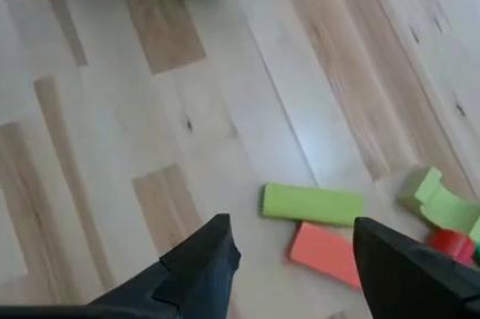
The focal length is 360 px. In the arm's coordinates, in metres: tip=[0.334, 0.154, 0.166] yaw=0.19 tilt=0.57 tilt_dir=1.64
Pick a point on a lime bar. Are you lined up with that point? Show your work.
Lime bar: at (312, 202)
Going straight down, the gripper lands at: (260, 240)
Offset right in the picture ≈ 0.039 m
Offset up in the picture ≈ 0.027 m
Picture right, in the arm's axes = (cos(yaw), sin(yaw)) = (cos(0.19), sin(0.19)) = (0.982, 0.189)
Picture up, in the arm's axes = (-sin(yaw), cos(yaw)) = (-0.189, 0.982)
Move = offset right * picture right + offset up * picture up = 0.039 * (0.982, 0.189) + 0.027 * (-0.189, 0.982) = (0.033, 0.034) m
Goal = tip + move = (0.334, 0.154) + (0.033, 0.034) = (0.367, 0.188) m
Distance to move = sqrt(0.033^2 + 0.034^2) = 0.047 m
Lined up (within 0.02 m)? 0.047 >= 0.02, so no
